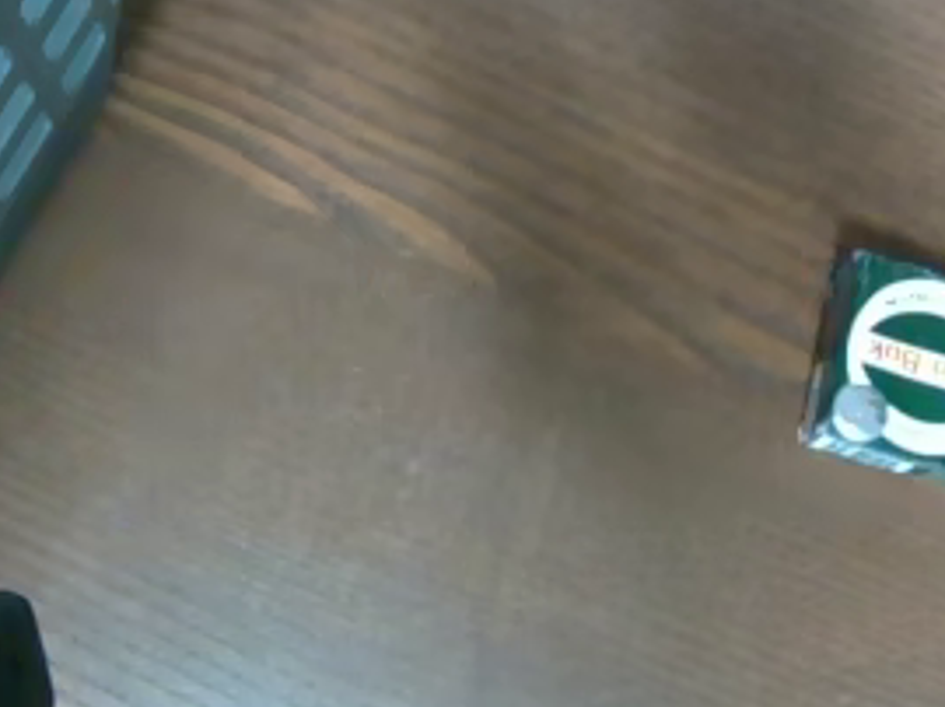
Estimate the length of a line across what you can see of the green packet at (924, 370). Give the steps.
Real size ~ 6.4 cm
Opposite edges: (906, 470), (943, 274)
Size in pixels = sqrt((943 - 906)**2 + (470 - 274)**2) = 199 px
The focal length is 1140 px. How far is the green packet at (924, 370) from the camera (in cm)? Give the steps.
Depth = focal length * real size / size in pixels = 1140 * 6.4 / 199 = 36.7 cm
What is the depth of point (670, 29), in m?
0.412
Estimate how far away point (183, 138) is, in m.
0.379
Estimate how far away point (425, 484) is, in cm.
35.6
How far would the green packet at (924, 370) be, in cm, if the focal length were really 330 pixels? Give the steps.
Depth = focal length * real size / size in pixels = 330 * 6.4 / 199 = 10.6 cm
